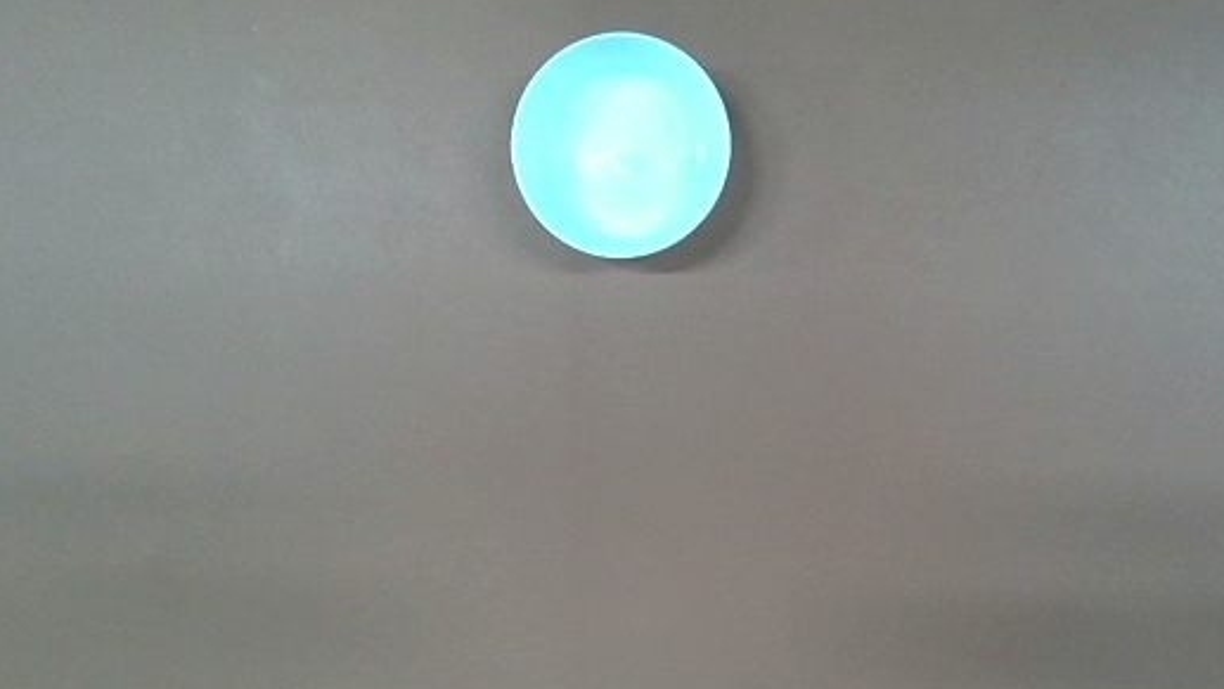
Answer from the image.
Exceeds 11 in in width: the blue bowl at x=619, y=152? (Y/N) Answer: N
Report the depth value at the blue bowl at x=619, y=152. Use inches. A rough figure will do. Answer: 21 in
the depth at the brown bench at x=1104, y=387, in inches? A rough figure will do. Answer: 21 in
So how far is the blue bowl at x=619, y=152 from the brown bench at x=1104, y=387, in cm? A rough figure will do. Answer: 31 cm
